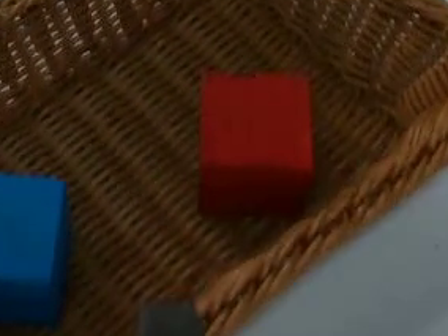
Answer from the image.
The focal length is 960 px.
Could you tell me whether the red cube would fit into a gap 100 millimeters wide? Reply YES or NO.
YES.
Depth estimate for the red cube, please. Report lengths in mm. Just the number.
427
